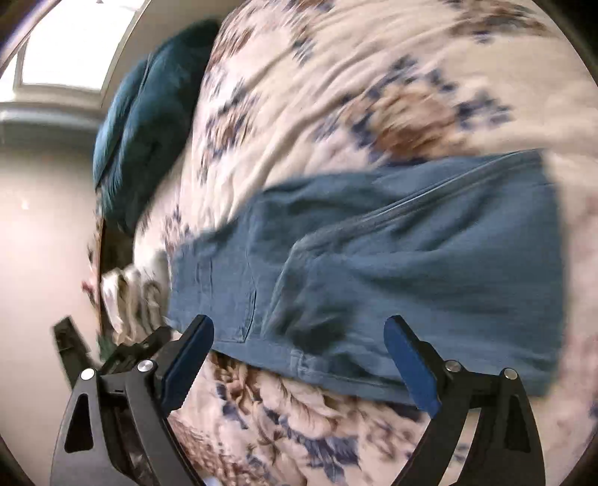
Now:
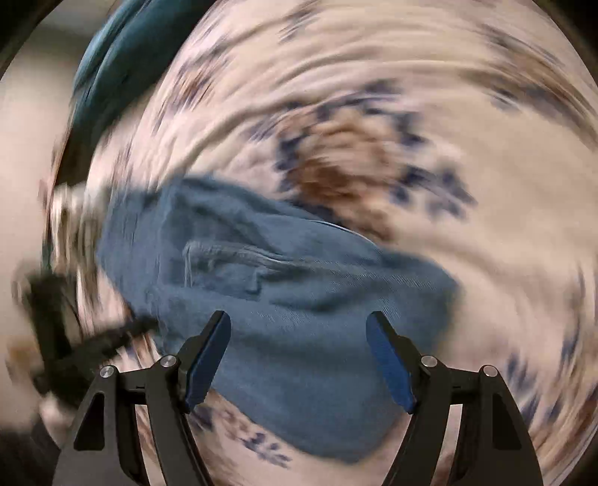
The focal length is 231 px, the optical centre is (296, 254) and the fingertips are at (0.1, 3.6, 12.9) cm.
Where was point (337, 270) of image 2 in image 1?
[471, 177]
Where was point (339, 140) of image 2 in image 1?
[398, 108]
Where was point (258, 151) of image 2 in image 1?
[332, 142]
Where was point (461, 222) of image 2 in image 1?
[513, 122]
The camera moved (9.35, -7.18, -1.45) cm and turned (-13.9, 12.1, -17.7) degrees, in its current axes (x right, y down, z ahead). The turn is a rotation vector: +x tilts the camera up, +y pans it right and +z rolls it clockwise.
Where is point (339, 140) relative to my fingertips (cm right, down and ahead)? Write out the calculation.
Same point in image 1: (398, 108)
Lens distortion: too large to triangulate
Depth ≈ 21.7 cm
Right of the camera ≈ 4.4 cm
Down from the camera ≈ -11.9 cm
Offset = (right, down, depth) - fingertips = (4.4, -11.9, 21.7) - (0.1, 3.6, 12.9) = (4.3, -15.5, 8.8) cm
Between the fingers? no
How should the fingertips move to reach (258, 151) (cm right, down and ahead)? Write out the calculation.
Same point in image 1: (332, 142)
Lens distortion: too large to triangulate
Depth ≈ 26.0 cm
Right of the camera ≈ -4.8 cm
Down from the camera ≈ -12.6 cm
Offset = (right, down, depth) - fingertips = (-4.8, -12.6, 26.0) - (0.1, 3.6, 12.9) = (-4.9, -16.2, 13.1) cm
Between the fingers? no
